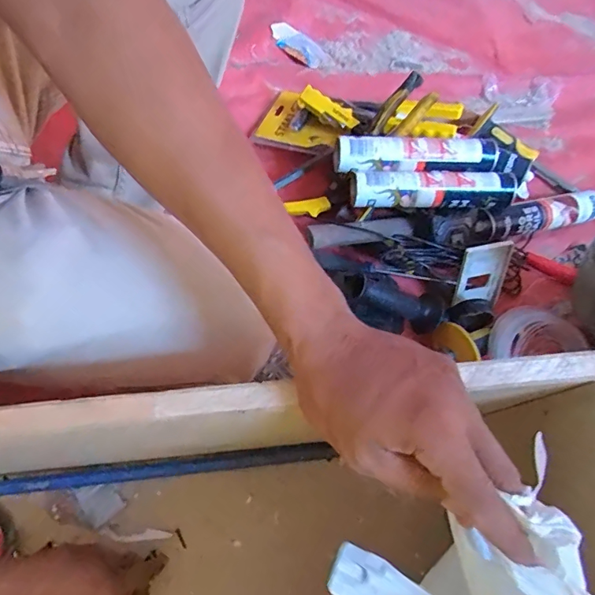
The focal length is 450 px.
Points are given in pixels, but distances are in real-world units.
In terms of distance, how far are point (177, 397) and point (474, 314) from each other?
1.479 ft

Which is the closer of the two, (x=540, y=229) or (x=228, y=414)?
(x=228, y=414)

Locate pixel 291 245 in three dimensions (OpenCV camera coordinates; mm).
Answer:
(-4, -30, 259)

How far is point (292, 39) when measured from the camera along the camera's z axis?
0.834 m

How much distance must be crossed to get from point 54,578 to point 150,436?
0.167 m

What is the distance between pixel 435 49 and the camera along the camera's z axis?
0.847 metres

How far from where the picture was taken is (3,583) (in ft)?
1.297

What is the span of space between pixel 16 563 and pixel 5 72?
1.431 ft

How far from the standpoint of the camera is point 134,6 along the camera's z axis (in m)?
0.239

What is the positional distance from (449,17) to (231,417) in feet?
2.768

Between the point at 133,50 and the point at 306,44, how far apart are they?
692 millimetres

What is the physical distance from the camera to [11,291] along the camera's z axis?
302 mm

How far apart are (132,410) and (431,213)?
1.603 ft

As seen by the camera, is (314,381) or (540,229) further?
(540,229)

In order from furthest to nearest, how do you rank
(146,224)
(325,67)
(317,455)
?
1. (325,67)
2. (317,455)
3. (146,224)

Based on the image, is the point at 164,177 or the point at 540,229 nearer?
the point at 164,177

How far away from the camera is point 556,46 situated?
0.842 meters

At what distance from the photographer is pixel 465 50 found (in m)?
0.841

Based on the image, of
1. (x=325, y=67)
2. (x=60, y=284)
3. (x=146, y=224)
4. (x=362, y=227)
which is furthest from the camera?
(x=325, y=67)

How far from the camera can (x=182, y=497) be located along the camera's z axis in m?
0.542

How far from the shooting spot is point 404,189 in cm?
60.5

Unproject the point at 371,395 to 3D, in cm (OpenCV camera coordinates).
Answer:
(3.7, 5.0, 23.3)

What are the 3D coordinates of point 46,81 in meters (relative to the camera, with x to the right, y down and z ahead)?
(-0.225, -0.193, 0.397)
